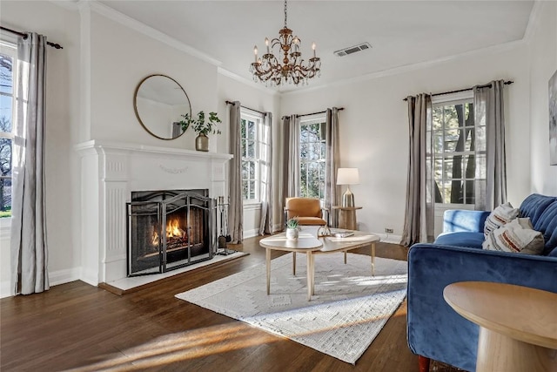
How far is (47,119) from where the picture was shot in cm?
309

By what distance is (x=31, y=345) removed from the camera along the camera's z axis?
6.53 feet

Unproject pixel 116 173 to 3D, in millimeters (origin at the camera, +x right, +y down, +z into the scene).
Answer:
(-1717, -129, 3211)

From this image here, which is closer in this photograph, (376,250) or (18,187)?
(18,187)

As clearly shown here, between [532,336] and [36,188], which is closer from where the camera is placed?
[532,336]

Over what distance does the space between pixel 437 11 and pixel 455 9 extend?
0.18 metres

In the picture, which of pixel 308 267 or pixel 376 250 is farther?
pixel 376 250

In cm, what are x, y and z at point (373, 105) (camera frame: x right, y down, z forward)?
(167, -141, 533)

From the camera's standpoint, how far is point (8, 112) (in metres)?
2.92

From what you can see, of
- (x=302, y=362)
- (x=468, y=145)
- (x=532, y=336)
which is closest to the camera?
(x=532, y=336)

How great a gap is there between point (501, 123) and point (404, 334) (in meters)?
3.53

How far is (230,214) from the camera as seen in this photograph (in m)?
5.17

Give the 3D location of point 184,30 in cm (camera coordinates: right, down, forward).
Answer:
(-117, -194, 379)

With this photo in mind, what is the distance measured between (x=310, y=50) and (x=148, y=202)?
3.04m

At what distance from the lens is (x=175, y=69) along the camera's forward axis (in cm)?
408

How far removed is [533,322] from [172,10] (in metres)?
3.91

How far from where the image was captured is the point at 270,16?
3459 millimetres

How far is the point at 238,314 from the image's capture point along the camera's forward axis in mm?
2412

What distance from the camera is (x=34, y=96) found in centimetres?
289

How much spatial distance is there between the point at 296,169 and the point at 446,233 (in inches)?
123

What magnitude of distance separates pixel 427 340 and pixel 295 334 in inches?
33.9

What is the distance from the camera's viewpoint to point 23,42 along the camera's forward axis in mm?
2875

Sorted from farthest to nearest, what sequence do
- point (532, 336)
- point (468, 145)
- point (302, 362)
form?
point (468, 145), point (302, 362), point (532, 336)
